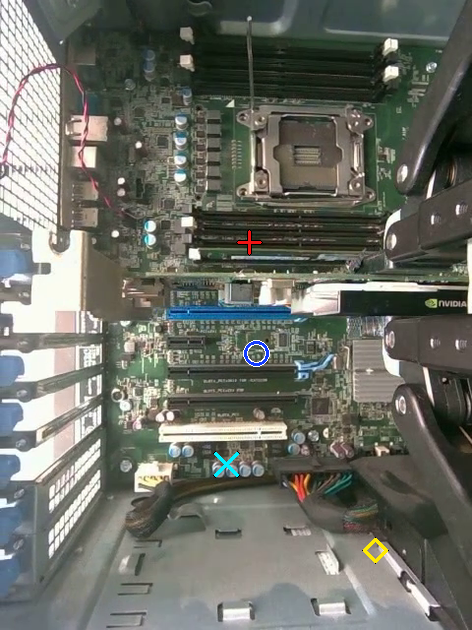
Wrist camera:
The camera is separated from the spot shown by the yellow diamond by 19.3 cm.
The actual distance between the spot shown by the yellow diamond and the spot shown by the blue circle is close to 13.6 cm.
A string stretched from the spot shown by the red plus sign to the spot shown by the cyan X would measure 15.6 cm.
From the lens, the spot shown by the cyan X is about 26.9 cm away.
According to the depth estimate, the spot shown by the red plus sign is 27.5 cm from the camera.
